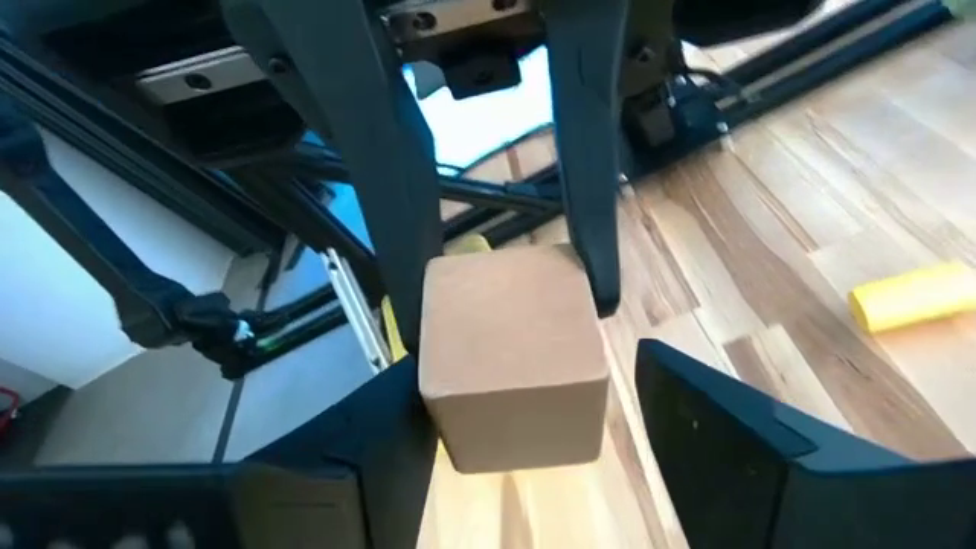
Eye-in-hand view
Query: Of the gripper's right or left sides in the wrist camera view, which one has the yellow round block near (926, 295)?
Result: right
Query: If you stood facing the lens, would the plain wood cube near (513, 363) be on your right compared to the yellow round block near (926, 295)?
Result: yes
